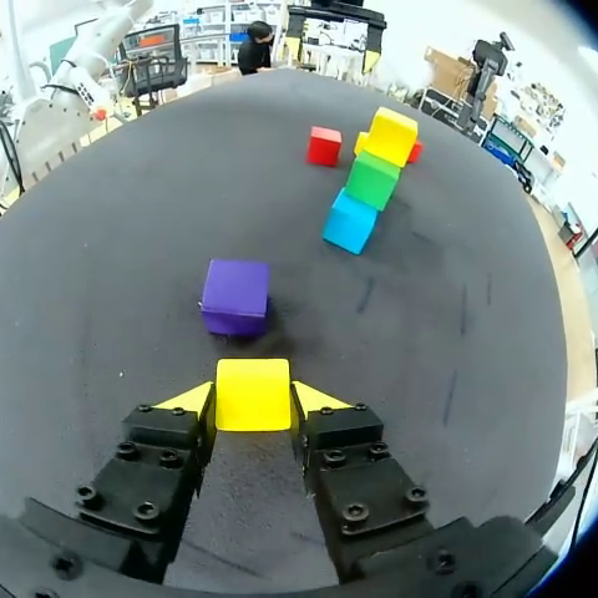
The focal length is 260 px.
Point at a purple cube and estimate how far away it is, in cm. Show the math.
Pixel: (236, 287)
Opposite edges: (204, 295), (267, 299)
Apparent size = sqrt((267 - 204)^2 + (299 - 295)^2) = 63 px
True size ≈ 3.0 cm
Depth = focal length * true size / apparent size = 260 * 3.0 / 63 = 12.4 cm
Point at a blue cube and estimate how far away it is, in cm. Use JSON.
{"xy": [351, 218], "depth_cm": 16.2}
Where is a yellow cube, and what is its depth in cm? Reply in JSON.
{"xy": [252, 386], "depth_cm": 10.0}
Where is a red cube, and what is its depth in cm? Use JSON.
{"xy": [324, 140], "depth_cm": 21.8}
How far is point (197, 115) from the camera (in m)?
0.305
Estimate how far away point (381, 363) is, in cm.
13.5
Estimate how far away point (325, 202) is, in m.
0.204
